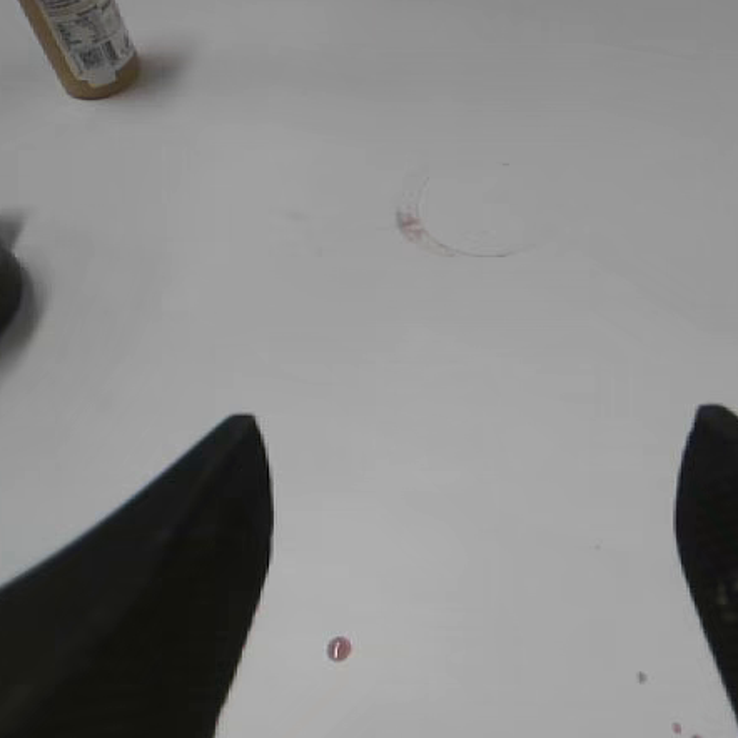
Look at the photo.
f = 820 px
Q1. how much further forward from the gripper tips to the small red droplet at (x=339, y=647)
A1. roughly 13.3 cm

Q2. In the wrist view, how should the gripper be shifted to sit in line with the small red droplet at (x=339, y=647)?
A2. 5.1 cm to the left / 17.4 cm down

